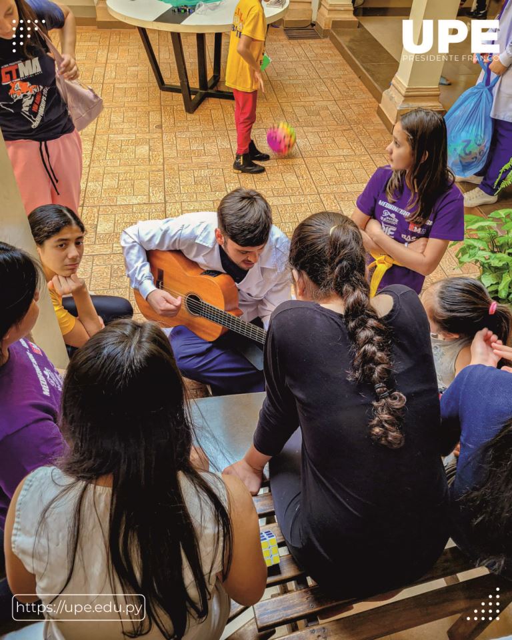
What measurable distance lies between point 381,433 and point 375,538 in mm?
294

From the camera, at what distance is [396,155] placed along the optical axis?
87.4 inches

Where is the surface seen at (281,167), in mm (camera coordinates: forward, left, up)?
(4531, -226, 1382)

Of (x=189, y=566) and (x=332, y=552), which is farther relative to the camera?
(x=332, y=552)

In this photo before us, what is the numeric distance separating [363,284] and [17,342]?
1.00 meters

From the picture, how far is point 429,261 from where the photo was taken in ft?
7.77

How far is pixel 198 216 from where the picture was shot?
2389 mm

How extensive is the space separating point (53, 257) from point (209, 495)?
1.45m

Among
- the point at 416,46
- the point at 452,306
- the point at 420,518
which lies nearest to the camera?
the point at 420,518

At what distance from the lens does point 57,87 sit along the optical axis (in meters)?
2.63

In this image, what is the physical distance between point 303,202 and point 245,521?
3.29 m

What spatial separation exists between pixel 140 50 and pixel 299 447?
6.16 metres

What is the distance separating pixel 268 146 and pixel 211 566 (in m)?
4.28

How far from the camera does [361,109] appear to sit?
539 centimetres

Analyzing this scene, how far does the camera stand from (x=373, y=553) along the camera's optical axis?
4.26 ft

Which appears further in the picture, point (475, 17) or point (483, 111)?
point (475, 17)

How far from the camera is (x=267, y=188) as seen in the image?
13.9 feet

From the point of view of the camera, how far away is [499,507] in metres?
1.32

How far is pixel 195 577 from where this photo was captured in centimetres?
108

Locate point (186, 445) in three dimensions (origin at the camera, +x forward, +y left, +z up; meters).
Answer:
(1.09, 0.15, -0.27)

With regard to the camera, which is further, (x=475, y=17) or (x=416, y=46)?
(x=475, y=17)

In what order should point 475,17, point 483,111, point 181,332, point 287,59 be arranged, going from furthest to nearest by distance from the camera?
point 475,17 → point 287,59 → point 483,111 → point 181,332

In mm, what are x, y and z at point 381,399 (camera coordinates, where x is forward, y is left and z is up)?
(1235, -308, -196)
